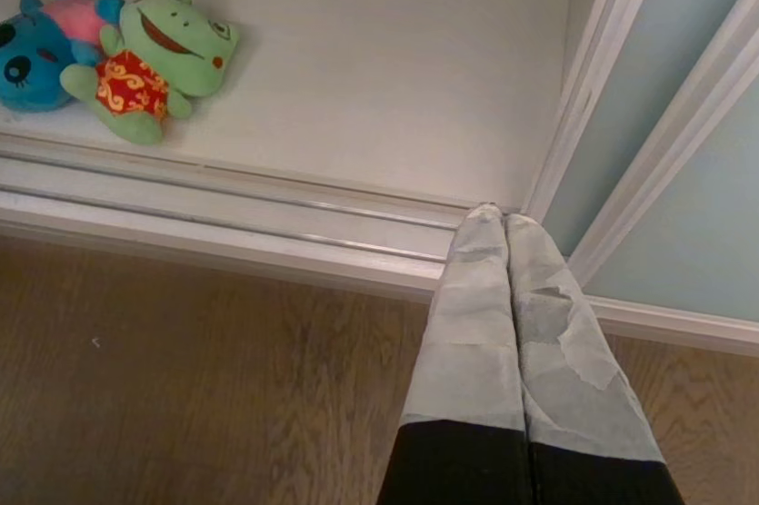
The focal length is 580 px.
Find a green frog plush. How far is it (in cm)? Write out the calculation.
Location: (171, 46)
Opposite edges: (100, 119), (202, 13)
Size in pixels = √((202 - 100)² + (119 - 13)²) = 147 px
Physical size ≈ 17.2 cm
Depth = focal length · physical size / size in pixels = 580 · 17.2 / 147 = 67.9 cm
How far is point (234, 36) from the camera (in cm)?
72.8
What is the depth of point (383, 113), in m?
0.754
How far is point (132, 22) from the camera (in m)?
0.666
